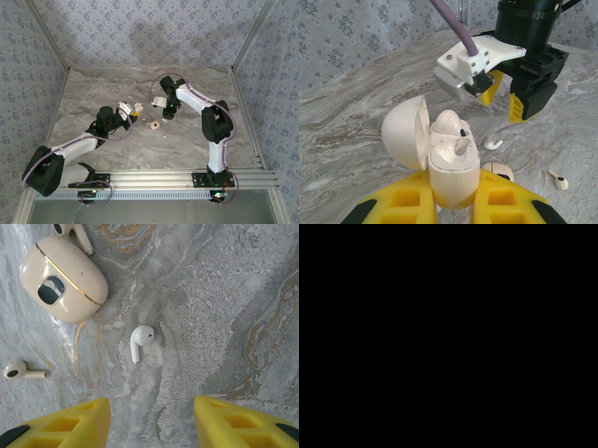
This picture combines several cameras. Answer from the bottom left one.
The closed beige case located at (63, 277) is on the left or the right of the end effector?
Left, I think.

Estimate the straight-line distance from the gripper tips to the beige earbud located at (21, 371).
Approximately 116 mm.

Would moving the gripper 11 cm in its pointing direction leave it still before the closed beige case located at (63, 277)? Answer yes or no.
no

